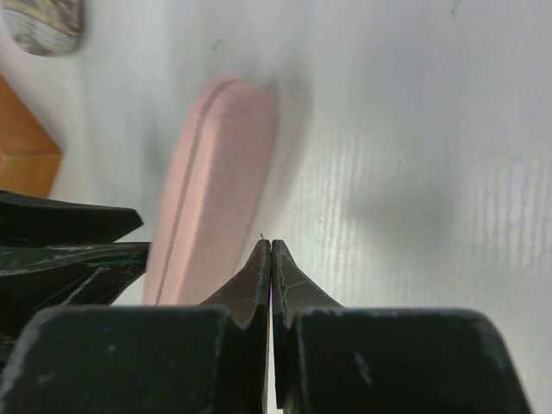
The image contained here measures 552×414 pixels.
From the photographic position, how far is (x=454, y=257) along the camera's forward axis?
165 mm

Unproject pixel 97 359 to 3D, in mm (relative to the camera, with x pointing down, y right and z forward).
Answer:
(14, -17, 31)

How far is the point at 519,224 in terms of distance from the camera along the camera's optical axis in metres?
0.150

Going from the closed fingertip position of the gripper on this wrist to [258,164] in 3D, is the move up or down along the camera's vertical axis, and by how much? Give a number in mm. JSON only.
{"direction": "up", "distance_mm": 40}

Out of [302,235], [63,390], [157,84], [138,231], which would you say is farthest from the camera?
[138,231]

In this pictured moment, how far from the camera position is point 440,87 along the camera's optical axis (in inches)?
6.14

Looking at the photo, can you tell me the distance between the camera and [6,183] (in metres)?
0.286

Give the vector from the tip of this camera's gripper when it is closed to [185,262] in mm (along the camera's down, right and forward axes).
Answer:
(11, -45, 24)

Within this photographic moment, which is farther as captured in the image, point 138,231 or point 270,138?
point 138,231

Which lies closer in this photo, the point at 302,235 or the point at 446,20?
the point at 446,20

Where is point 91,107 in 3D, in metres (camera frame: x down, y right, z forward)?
(-0.084, -0.153, 0.277)

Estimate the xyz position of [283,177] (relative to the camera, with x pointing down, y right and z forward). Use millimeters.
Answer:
(-19, 4, 203)

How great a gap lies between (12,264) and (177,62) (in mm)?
155

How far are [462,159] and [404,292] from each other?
7.5 centimetres

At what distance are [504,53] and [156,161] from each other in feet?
0.720

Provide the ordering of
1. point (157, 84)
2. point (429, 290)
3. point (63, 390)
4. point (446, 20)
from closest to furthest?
point (63, 390)
point (446, 20)
point (429, 290)
point (157, 84)

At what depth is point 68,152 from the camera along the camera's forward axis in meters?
0.303

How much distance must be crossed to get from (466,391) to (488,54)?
0.161 m

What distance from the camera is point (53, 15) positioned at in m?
0.242

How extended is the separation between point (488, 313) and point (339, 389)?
0.168 metres

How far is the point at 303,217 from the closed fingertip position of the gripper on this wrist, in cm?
5.6

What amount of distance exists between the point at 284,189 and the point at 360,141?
5.4 cm

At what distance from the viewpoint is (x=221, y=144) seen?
0.156 m

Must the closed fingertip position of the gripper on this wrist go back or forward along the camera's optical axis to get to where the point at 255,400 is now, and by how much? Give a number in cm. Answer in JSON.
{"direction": "back", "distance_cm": 8.3}

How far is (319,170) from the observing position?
0.629 feet

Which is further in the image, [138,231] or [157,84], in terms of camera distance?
[138,231]

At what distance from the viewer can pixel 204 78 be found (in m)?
0.218
